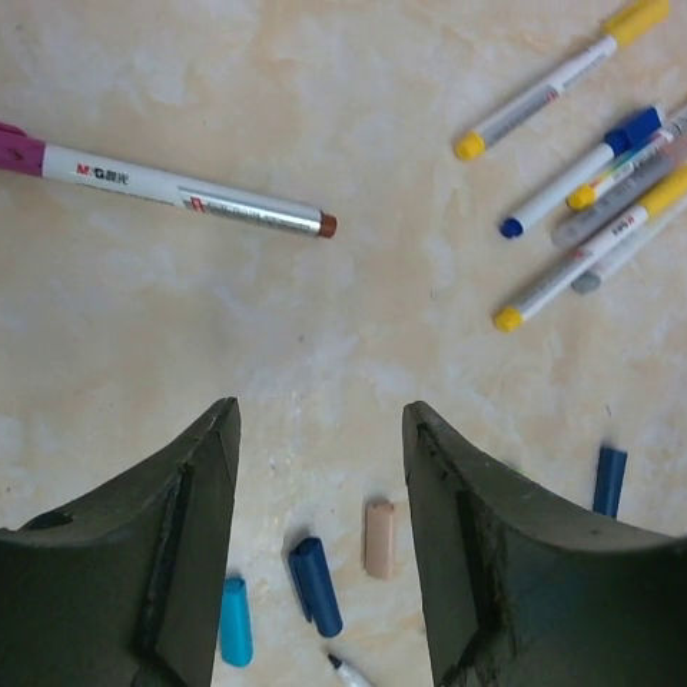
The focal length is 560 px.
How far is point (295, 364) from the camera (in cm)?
21.7
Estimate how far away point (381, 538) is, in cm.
23.2
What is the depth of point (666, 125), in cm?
28.2
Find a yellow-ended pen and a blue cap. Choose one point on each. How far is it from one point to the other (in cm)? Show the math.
Yellow-ended pen: pixel (680, 182), depth ≈ 28.1 cm
Blue cap: pixel (308, 566), depth ≈ 21.6 cm
Difference across the image ≈ 25.2 cm
Depth difference = 28.1 - 21.6 = 6.5 cm
Straight-line distance = sqrt(difference across the image^2 + depth difference^2) = sqrt(25.2^2 + 6.5^2) = 26.0 cm
